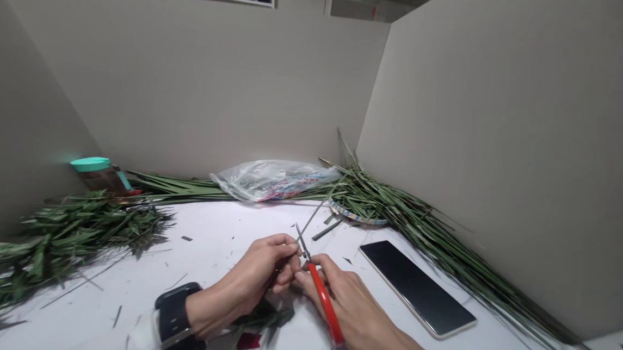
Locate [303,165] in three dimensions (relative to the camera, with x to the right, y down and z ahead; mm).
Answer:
(-28, -41, 587)

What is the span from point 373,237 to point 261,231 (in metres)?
0.26

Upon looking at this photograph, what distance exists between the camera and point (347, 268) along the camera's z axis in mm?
332

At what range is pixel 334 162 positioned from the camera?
65.4 centimetres

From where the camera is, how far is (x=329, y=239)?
39.2 cm

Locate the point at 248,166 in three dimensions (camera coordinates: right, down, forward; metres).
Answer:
(-0.172, -0.030, 0.451)

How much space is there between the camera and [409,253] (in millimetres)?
377

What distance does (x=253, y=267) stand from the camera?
0.18 m

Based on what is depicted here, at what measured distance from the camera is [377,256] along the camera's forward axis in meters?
0.36

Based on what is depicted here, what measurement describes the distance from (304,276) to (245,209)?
1.032ft

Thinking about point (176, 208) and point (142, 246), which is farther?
point (176, 208)

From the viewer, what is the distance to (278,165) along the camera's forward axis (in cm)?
47.6

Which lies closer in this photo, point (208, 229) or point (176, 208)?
point (208, 229)

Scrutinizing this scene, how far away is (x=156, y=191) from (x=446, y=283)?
74.0cm

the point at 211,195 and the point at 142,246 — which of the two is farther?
the point at 211,195

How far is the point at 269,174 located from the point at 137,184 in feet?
1.36

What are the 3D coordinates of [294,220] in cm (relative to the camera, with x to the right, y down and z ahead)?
(-4.6, 15.6, 44.5)

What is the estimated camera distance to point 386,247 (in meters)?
0.38

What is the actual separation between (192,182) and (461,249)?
2.239 feet

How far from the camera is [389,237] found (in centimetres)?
41.7

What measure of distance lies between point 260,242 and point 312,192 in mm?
302
